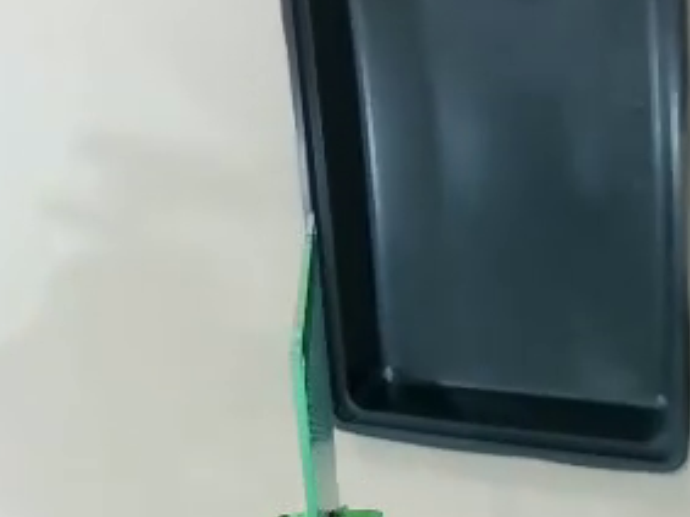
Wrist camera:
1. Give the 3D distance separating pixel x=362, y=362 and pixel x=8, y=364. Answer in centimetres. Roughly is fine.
25 cm.
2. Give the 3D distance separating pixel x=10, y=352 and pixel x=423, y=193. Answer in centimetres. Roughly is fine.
28 cm.
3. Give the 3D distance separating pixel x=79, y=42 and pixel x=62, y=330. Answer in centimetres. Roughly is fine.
15 cm.
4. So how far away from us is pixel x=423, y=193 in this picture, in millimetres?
331 mm.
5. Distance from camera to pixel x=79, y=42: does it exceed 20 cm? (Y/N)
Y.
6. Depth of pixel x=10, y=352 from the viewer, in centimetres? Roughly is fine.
48 cm.
